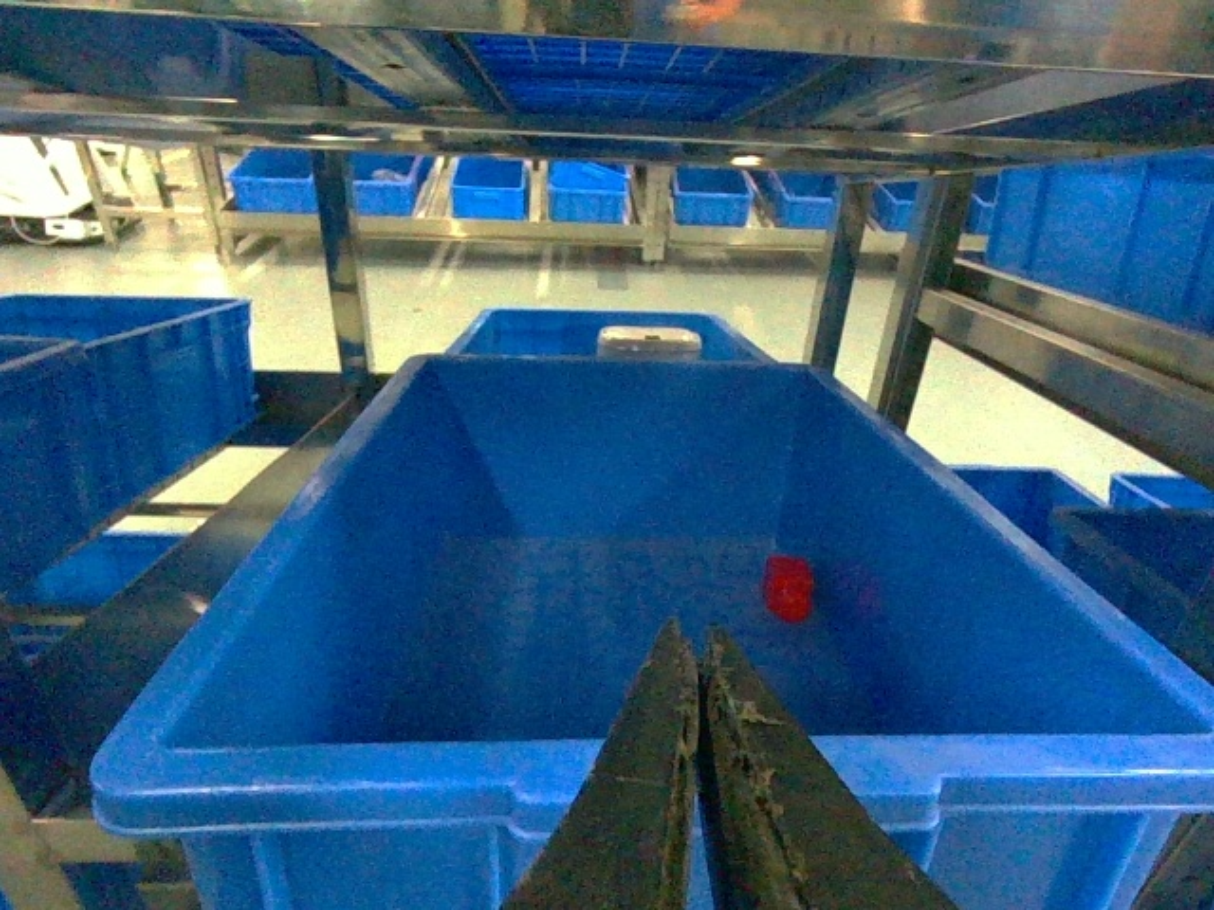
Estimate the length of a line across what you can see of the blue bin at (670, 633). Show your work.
Physical size ≈ 35.8 cm
Edges: (188, 633), (1144, 633)
Size in pixels = 1144 - 188 = 956 px
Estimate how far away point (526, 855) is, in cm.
21.7
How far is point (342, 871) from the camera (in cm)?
22.4
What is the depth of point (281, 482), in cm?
77.1
